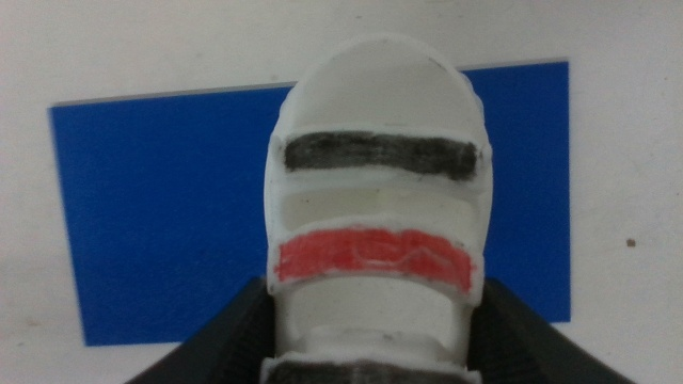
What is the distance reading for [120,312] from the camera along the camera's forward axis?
0.196 m

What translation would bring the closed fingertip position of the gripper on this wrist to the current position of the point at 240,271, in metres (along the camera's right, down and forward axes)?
(-0.044, -0.002, 0.071)

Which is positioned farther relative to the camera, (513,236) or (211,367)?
(513,236)

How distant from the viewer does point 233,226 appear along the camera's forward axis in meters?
0.188

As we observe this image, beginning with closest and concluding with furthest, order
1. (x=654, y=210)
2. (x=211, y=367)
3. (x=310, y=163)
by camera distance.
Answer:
(x=211, y=367) < (x=310, y=163) < (x=654, y=210)

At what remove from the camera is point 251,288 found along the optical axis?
110mm

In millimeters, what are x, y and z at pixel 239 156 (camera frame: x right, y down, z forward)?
(-36, -15, 185)

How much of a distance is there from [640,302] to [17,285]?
250 mm

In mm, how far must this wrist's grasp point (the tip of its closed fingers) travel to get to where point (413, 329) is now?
28

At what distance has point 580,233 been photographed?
0.594 feet

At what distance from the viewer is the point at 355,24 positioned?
182mm

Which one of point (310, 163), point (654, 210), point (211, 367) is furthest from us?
point (654, 210)

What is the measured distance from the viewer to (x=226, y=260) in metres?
0.190

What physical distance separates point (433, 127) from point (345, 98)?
2.0cm

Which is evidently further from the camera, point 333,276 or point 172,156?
point 172,156

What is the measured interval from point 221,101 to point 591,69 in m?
0.137

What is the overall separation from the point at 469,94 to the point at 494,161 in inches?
1.05

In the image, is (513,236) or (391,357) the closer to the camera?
(391,357)

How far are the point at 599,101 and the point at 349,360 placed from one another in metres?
0.145

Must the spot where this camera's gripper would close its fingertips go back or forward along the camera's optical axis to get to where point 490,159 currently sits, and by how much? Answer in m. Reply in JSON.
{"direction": "forward", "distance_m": 0.058}

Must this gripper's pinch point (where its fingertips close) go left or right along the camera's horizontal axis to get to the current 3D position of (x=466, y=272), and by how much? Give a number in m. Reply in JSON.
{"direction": "right", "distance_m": 0.026}

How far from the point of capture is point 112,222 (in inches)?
7.56

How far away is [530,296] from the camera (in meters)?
0.183

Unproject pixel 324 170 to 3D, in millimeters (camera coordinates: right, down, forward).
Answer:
(-2, -5, 99)

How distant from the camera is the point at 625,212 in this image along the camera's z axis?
17.9 centimetres

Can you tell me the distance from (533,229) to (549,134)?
0.035 metres

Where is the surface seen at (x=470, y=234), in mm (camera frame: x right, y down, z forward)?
(44, 13, 157)
